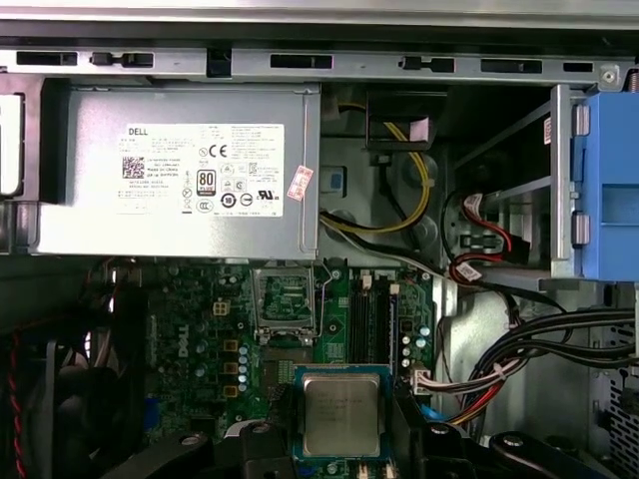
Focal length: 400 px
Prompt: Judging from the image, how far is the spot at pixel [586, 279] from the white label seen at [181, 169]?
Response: 0.190 m

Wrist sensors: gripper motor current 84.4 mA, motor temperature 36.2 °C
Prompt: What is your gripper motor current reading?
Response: 84.4 mA

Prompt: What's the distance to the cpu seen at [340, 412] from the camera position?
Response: 0.151 m

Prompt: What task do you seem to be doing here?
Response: I seem to be installing a processor into, or removing it from, a computer's motherboard.

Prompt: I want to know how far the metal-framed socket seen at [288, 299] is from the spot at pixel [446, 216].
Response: 0.147 m

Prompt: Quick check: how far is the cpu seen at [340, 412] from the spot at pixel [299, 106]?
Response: 0.132 m

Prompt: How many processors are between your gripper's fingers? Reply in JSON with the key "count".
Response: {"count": 1}

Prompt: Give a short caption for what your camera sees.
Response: Gripper holding a CPU inside a desktop computer

